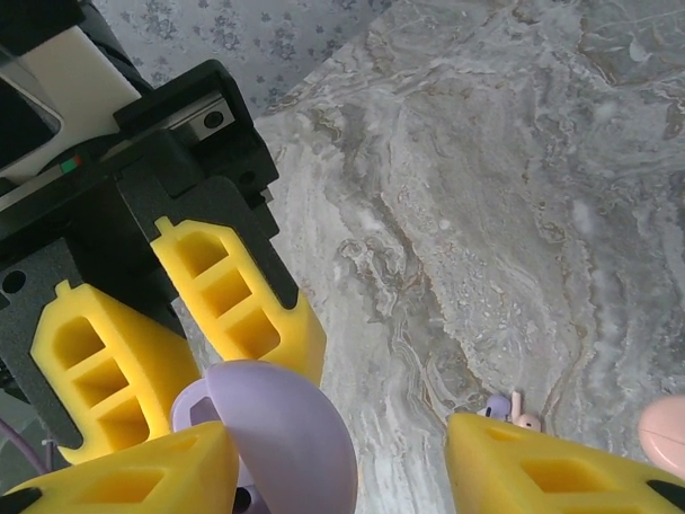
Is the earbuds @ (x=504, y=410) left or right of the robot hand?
right
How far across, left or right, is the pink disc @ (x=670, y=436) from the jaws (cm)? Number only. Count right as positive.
+19.4
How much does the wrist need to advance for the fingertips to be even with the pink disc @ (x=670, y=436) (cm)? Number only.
11.8
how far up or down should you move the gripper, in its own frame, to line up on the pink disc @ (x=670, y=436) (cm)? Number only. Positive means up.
-12.3
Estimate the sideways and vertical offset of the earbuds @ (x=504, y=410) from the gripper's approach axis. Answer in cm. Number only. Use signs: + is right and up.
(+12.0, -15.2)
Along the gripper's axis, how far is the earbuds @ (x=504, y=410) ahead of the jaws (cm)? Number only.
17.1
